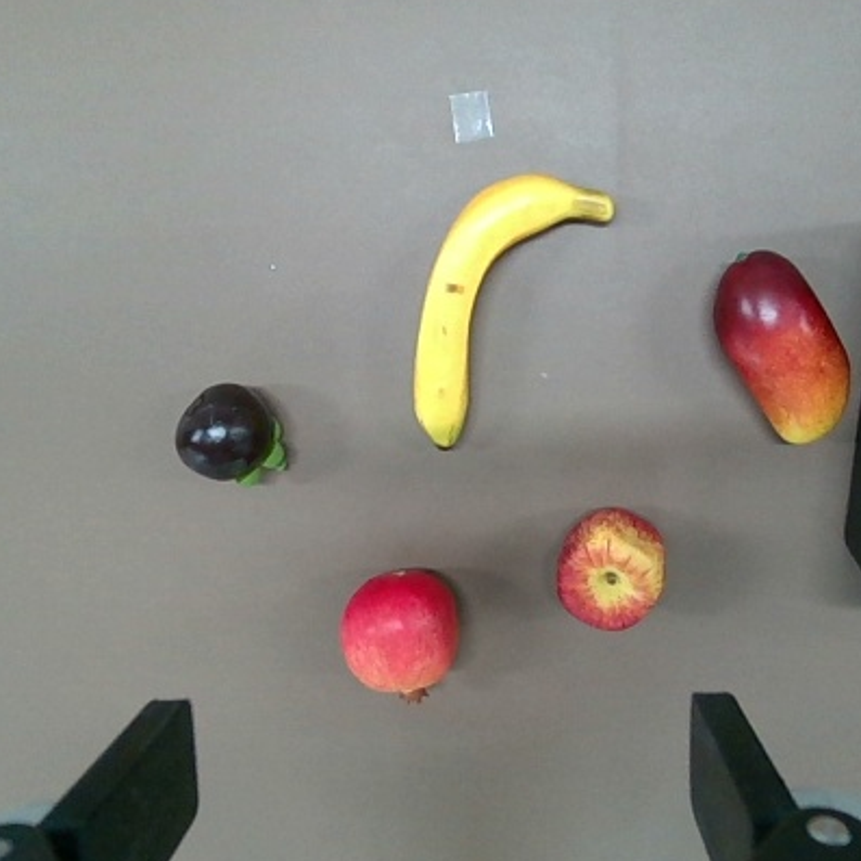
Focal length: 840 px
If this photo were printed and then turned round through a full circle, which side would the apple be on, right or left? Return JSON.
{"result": "right"}
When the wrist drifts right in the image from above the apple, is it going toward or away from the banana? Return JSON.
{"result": "away from"}
